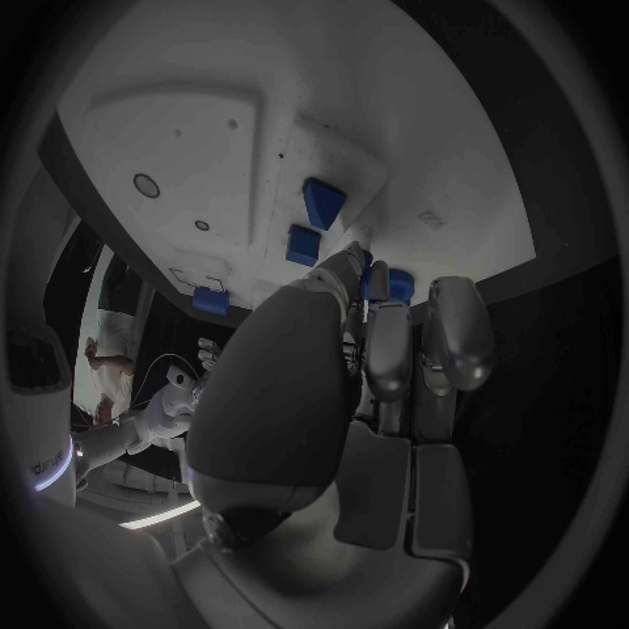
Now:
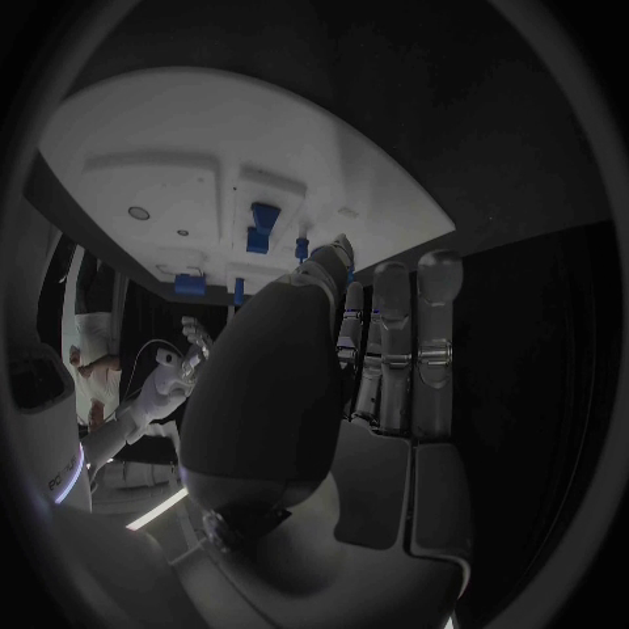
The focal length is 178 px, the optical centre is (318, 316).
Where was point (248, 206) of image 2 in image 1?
[299, 184]
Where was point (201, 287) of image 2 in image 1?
[222, 306]
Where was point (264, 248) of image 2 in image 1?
[311, 257]
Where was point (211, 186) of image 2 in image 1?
[246, 138]
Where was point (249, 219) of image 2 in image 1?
[297, 209]
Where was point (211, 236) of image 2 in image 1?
[239, 235]
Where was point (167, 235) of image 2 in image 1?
[182, 227]
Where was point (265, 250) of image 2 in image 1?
[312, 262]
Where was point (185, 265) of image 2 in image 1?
[204, 274]
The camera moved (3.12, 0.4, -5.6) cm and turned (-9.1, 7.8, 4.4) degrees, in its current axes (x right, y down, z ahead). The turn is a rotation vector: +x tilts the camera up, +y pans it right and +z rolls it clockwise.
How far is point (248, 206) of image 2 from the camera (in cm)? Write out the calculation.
In image 1: (299, 184)
Lens distortion: too large to triangulate
Estimated depth ≈ 13.0 cm
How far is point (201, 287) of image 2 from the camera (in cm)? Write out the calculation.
In image 1: (222, 306)
Lens distortion: too large to triangulate
Estimated depth ≈ 29.5 cm
